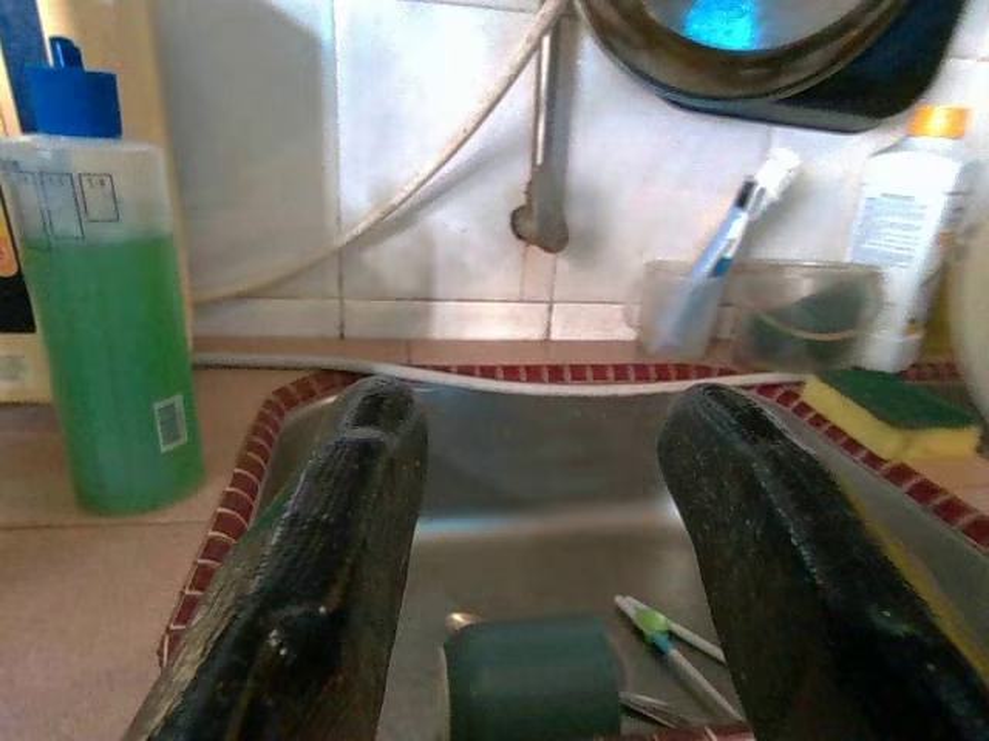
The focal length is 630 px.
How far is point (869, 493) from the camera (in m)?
0.412
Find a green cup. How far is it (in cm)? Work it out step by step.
Pixel: (535, 680)
Opposite edges: (448, 683), (621, 676)
Size in the image = sqrt((621 - 448)^2 + (683 - 676)^2) = 173 px
Physical size: about 9.5 cm
Depth = focal length * physical size / size in the image = 630 * 9.5 / 173 = 34.6 cm
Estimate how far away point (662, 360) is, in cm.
55.9
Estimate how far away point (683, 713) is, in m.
0.400
